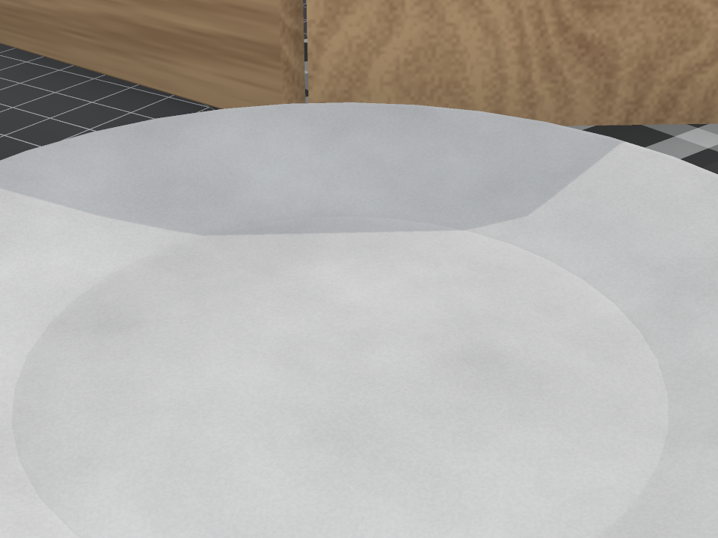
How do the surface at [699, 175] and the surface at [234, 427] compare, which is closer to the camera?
The surface at [234, 427]

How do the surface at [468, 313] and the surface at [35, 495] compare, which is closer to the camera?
The surface at [35, 495]

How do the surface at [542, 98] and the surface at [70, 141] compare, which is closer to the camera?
The surface at [70, 141]

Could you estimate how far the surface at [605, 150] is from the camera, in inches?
11.7 inches

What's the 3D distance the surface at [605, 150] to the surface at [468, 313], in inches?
3.5 inches

